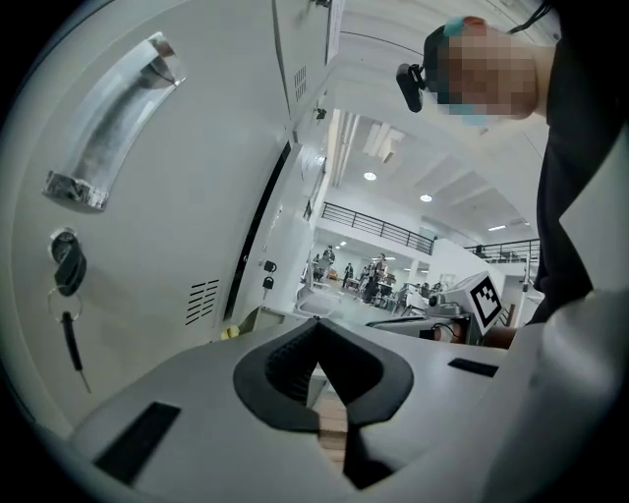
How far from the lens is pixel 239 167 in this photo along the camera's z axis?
6.85 inches

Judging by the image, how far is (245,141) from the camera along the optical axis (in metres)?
0.16

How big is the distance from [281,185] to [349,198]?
5.94 m

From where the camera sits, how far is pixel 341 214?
5.66 meters

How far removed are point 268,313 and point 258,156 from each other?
1.615 feet

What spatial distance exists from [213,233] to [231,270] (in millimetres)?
101

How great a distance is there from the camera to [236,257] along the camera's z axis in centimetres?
25.7

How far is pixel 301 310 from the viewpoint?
134.9 centimetres

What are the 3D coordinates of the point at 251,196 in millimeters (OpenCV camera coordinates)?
(-113, -93, 239)

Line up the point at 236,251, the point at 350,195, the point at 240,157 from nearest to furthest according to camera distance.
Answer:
the point at 240,157 < the point at 236,251 < the point at 350,195

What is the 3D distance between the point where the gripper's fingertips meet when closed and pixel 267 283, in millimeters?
225

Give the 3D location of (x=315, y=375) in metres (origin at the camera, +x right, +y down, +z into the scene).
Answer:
(0.001, 0.245, 0.238)

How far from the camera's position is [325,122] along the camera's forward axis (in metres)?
0.54

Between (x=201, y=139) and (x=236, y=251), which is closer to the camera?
(x=201, y=139)

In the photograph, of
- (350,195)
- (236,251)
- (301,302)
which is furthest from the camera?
(350,195)

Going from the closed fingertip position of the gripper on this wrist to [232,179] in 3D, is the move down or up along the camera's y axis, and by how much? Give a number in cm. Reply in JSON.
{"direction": "up", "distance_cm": 14.7}

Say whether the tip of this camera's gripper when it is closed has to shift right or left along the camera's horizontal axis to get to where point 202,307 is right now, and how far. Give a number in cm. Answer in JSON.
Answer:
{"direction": "left", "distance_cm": 17.6}

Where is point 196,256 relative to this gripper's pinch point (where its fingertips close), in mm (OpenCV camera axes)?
(-150, -45, 38)

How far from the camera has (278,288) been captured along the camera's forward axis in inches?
23.05

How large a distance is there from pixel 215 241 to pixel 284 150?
0.826ft

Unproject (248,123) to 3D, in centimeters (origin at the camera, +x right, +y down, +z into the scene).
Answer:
(-8.7, -16.3, 14.6)

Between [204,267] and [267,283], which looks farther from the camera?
[267,283]

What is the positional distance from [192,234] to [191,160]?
76 mm

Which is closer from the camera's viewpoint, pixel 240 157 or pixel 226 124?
pixel 226 124

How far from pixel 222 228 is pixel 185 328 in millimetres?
148

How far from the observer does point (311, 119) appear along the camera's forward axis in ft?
1.17

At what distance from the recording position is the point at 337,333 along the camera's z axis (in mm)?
85
